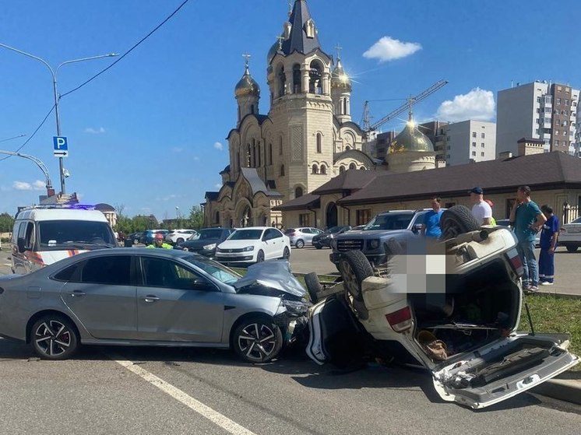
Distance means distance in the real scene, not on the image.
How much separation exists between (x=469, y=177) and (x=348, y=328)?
31.6m

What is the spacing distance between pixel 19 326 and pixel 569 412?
20.3 ft

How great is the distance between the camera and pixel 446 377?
4.34m

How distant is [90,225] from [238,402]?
25.1 ft

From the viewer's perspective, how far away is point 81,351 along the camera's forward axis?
6.27 m

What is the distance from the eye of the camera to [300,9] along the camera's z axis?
5759 cm

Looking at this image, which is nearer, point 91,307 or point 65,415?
point 65,415

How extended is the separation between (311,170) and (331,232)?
22.4 meters

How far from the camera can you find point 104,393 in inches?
186

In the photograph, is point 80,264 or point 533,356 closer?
point 533,356

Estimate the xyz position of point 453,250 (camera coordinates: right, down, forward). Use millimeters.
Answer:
(1572, 315, 4484)

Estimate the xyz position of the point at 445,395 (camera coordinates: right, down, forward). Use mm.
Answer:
(1377, 1581, 4125)

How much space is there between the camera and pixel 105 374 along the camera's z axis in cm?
531

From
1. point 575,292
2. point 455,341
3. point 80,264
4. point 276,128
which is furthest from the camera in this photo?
point 276,128

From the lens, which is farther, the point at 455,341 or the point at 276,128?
the point at 276,128

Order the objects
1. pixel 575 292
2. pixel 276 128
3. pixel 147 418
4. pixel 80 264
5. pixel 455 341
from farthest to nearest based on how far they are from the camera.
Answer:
pixel 276 128
pixel 575 292
pixel 80 264
pixel 455 341
pixel 147 418

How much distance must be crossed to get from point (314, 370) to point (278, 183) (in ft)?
169

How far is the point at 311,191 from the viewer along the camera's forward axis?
5347cm

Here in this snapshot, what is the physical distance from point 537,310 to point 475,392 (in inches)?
153

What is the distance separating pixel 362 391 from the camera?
4.73 metres

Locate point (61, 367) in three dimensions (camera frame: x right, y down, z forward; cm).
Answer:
(-275, 181, 560)

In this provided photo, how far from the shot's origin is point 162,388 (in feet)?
15.9

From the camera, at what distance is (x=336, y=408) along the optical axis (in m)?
4.29
